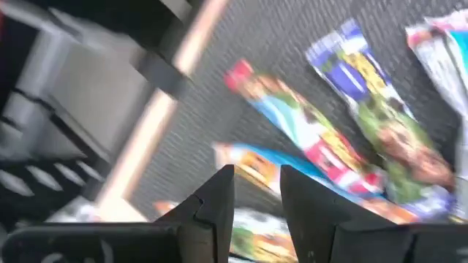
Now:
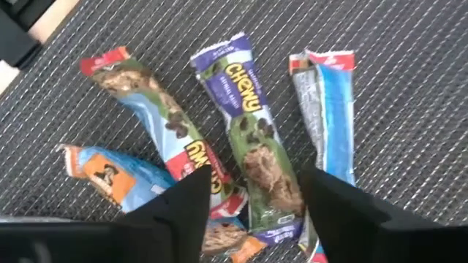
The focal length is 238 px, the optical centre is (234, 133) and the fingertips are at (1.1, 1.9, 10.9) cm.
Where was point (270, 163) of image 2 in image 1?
[408, 139]
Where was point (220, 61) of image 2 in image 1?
[335, 51]
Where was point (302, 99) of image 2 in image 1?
[431, 69]
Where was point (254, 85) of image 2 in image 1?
[376, 67]
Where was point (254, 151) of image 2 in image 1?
[387, 129]
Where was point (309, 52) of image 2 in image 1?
[431, 20]
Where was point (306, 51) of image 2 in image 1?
[426, 20]
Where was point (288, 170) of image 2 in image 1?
[428, 143]
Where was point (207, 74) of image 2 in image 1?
[326, 67]
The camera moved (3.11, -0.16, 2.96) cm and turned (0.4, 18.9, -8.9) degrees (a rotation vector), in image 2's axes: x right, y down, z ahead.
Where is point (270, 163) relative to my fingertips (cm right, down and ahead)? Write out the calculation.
Same point in image 1: (408, 139)
Lens distortion: small
Corrected for the turn = (408, 139) rotated by (-0.4, -18.9, 8.9) degrees = (306, 157)
Shift in x = 306 - 270 = 36 px
Pixels from centre = 306 - 234 = 72 px
Depth = (focal length * move right - pixels from centre * move ahead) / shift = (238 * 3.11 - 72 * 2.96) / 36 = (740.18 - 213.12) / 36 = 527.06 / 36 = 14.6 cm
Right of the camera = (x - centre x) * depth / focal length = (270 - 234) * 14.6 / 238 = 2.2 cm
Down from the camera = (y - centre y) * depth / focal length = (163 - 133) * 14.6 / 238 = 1.8 cm
From the fingertips = (right, down, depth) - fingertips = (2.2, 1.8, 14.6) - (1.1, 1.9, 10.9) = (1.1, -0.1, 3.7) cm
If I closed now, would that point be between the fingertips? no
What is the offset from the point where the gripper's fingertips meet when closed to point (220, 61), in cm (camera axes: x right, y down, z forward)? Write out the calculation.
Same point in image 1: (335, 51)
Lens distortion: small
Corrected for the turn = (335, 51) rotated by (-0.4, -18.9, 8.9) degrees = (261, 69)
Shift in x = 261 - 220 = 41 px
Pixels from centre = 261 - 234 = 27 px
Depth = (focal length * move right - pixels from centre * move ahead) / shift = (238 * 3.11 - 27 * 2.96) / 41 = (740.18 - 79.92) / 41 = 660.26 / 41 = 16.1 cm
Right of the camera = (x - centre x) * depth / focal length = (220 - 234) * 16.1 / 238 = -0.9 cm
Down from the camera = (y - centre y) * depth / focal length = (61 - 133) * 16.1 / 238 = -4.9 cm
From the fingertips = (right, down, depth) - fingertips = (-0.9, -4.9, 16.1) - (1.1, 1.9, 10.9) = (-2.0, -6.8, 5.2) cm
If I closed now, would that point be between the fingertips? no
